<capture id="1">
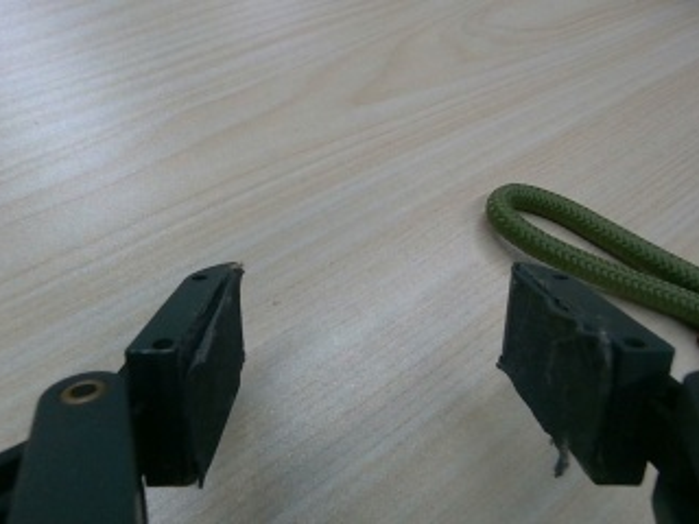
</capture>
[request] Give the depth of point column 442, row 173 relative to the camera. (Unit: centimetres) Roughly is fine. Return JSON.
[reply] {"value_cm": 16}
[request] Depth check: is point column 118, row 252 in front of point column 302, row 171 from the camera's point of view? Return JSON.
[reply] {"value": true}
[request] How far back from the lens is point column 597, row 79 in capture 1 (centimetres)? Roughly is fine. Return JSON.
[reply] {"value_cm": 20}
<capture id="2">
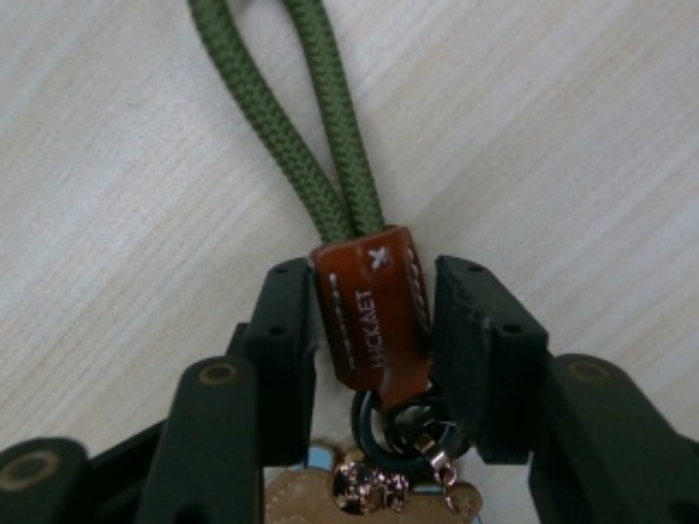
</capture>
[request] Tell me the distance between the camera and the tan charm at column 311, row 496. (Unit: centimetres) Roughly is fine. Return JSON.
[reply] {"value_cm": 12}
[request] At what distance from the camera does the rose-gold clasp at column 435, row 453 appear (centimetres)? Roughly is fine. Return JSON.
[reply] {"value_cm": 10}
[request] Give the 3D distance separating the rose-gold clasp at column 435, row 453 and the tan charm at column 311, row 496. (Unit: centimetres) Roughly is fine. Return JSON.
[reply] {"value_cm": 4}
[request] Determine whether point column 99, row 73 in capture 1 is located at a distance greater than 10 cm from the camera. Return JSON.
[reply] {"value": true}
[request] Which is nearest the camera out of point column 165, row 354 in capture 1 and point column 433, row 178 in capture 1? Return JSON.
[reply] {"value": "point column 165, row 354 in capture 1"}
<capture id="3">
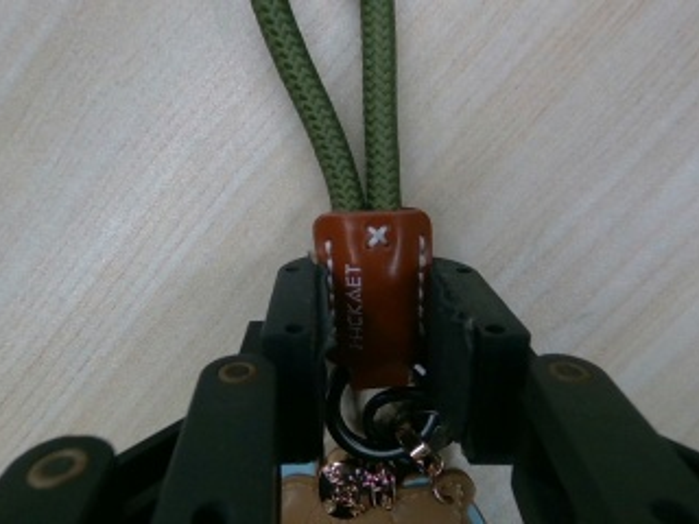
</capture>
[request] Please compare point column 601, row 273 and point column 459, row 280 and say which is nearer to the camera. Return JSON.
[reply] {"value": "point column 459, row 280"}
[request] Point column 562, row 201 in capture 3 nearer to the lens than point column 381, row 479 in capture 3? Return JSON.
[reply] {"value": false}
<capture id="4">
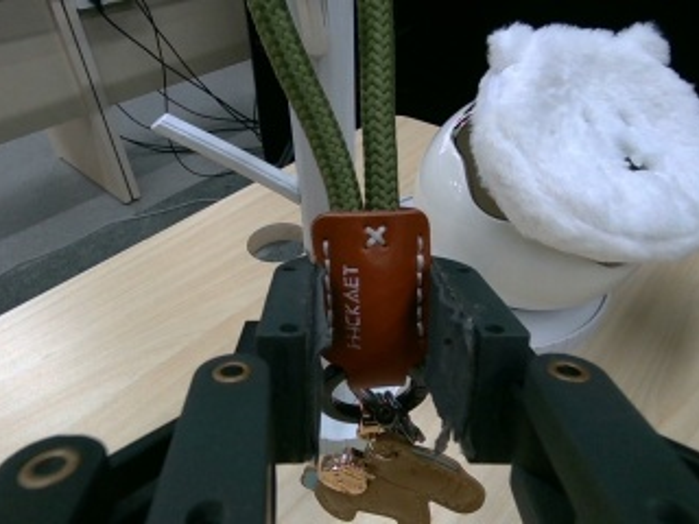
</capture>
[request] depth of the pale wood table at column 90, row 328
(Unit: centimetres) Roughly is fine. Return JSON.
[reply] {"value_cm": 30}
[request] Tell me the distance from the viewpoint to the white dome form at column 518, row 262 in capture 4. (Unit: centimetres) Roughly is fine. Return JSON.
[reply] {"value_cm": 23}
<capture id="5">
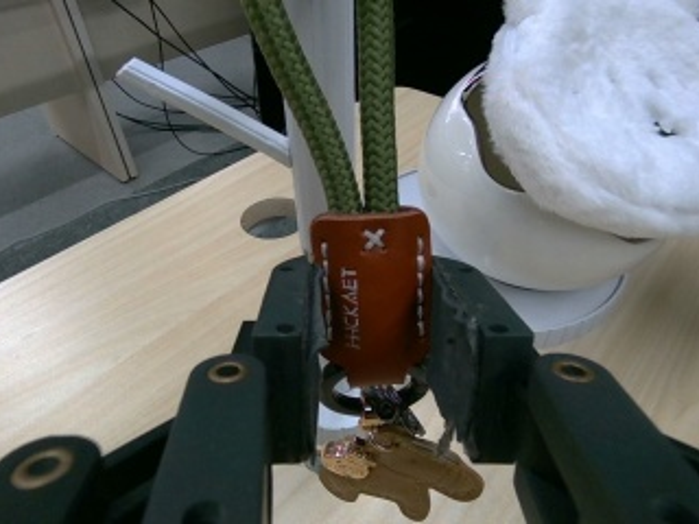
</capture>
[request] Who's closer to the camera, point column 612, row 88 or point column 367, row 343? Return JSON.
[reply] {"value": "point column 367, row 343"}
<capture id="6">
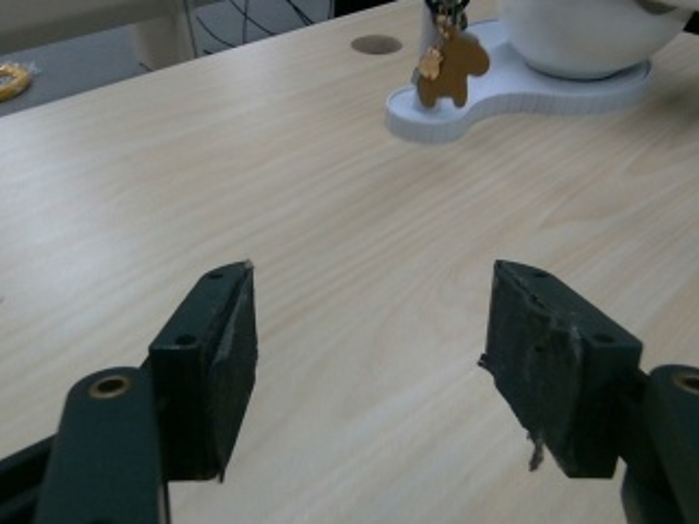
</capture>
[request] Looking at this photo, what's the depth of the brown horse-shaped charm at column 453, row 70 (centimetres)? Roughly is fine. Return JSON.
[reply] {"value_cm": 31}
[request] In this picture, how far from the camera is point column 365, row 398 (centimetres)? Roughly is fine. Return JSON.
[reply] {"value_cm": 19}
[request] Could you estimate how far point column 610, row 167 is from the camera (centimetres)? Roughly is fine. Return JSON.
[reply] {"value_cm": 31}
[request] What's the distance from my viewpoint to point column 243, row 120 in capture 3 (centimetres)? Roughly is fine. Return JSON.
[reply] {"value_cm": 11}
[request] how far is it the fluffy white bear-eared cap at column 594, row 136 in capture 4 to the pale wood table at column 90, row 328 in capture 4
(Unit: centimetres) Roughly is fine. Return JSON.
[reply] {"value_cm": 31}
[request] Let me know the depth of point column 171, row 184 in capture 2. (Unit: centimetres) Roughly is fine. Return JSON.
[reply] {"value_cm": 11}
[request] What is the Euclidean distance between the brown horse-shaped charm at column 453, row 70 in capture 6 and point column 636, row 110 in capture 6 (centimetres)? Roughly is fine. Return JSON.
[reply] {"value_cm": 16}
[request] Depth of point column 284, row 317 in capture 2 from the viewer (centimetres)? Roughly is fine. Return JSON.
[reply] {"value_cm": 7}
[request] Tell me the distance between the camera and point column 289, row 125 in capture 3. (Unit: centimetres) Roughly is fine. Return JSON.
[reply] {"value_cm": 11}
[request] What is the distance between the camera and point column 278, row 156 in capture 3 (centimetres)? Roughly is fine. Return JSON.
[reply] {"value_cm": 11}
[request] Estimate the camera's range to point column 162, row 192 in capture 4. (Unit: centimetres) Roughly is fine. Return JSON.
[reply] {"value_cm": 164}
